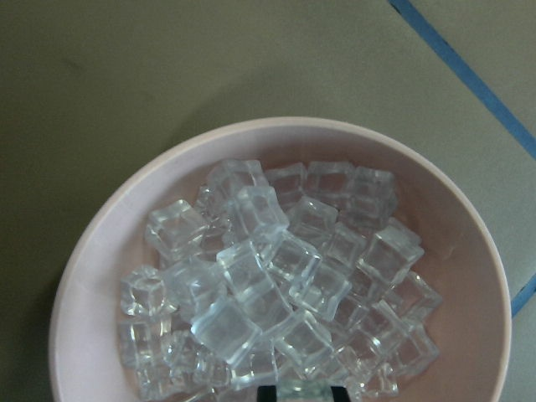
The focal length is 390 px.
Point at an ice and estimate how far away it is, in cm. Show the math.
Location: (176, 226)
Edges: (156, 247), (192, 208)
Apparent span = √((192 - 156)² + (247 - 208)²) = 53 px
Actual span ≈ 2.8 cm
Depth = focal length × actual span / apparent span = 390 × 2.8 / 53 = 20.6 cm
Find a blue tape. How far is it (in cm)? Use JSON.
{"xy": [464, 70], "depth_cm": 26.2}
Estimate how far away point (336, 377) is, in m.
0.211
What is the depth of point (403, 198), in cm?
20.1
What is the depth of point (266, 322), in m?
0.200
